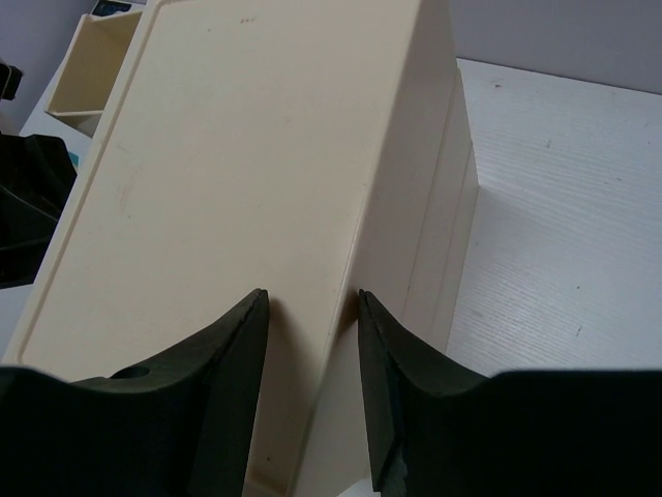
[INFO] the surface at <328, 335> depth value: 13.6 centimeters
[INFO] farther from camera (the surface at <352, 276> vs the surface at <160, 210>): the surface at <160, 210>
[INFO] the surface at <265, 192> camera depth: 16.4 centimeters
